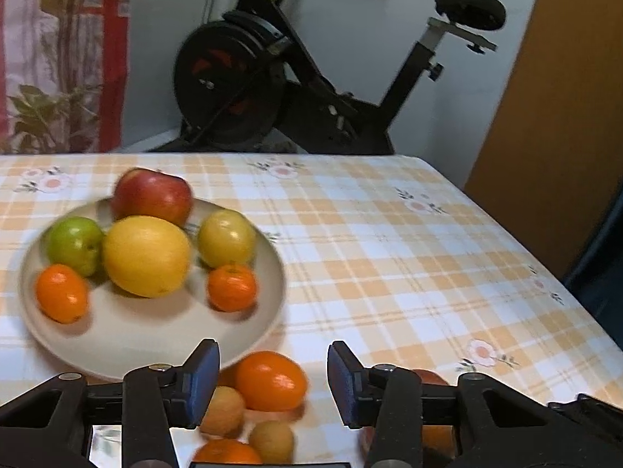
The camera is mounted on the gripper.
**Question:** If image x increased to the left instead, would the x of the green apple near 74,246 minus the x of the yellow-green apple near 226,238 be positive or negative?
**Answer:** positive

**Question:** Asked which side of the green apple near 74,246 the orange near 272,381 is on, which answer would be the truth, left or right?
**Answer:** right

**Question:** To get the orange near 272,381 sliding away from the red apple near 152,198, which side of it do I hit, left or right, camera view?
**Answer:** left

